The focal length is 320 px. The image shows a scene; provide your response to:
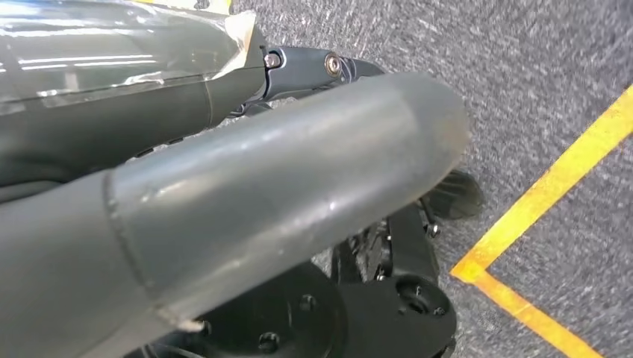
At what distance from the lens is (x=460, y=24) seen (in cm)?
51.0

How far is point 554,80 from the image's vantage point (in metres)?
0.477

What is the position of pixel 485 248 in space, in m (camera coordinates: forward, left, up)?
(0.597, -0.315, -0.125)

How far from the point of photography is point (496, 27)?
49.1 centimetres

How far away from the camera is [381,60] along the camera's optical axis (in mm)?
583

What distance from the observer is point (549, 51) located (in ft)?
1.543

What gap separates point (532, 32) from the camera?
0.472m

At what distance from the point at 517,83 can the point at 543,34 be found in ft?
0.238

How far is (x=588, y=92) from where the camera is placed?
464 millimetres

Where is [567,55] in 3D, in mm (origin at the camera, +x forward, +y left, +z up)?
(462, -363, 182)

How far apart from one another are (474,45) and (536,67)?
0.096m

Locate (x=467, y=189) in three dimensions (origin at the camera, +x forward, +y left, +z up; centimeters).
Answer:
(56.4, -26.5, -1.5)

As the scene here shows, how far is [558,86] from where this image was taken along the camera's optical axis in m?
0.477

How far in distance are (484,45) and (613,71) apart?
0.172 metres

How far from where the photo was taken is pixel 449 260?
635 mm
